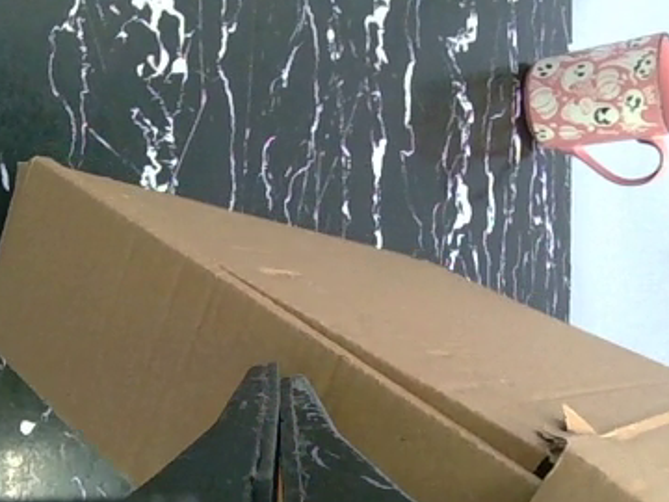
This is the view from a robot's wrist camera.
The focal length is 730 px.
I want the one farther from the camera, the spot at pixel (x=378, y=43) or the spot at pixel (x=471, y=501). The farther one is the spot at pixel (x=378, y=43).
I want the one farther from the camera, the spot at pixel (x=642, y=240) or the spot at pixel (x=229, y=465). The farther one is the spot at pixel (x=642, y=240).
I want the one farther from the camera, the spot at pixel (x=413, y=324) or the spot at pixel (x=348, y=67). The farther one is the spot at pixel (x=348, y=67).
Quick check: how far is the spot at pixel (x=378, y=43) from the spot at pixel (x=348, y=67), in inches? Somewhere around 1.6 inches.
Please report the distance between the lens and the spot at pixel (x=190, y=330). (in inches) Close to 6.8 inches.
